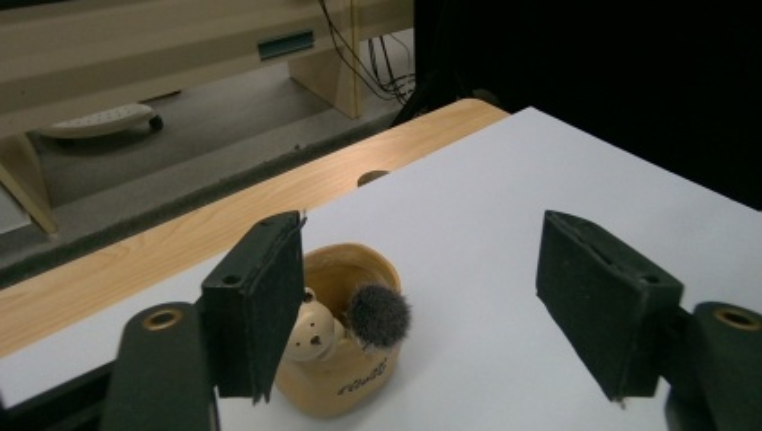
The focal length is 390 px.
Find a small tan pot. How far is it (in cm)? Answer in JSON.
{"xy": [326, 385], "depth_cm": 21.0}
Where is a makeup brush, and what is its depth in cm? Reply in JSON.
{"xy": [380, 309], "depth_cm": 14.2}
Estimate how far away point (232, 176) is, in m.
1.445
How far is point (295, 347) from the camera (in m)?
0.173
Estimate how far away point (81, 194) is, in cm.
137.4
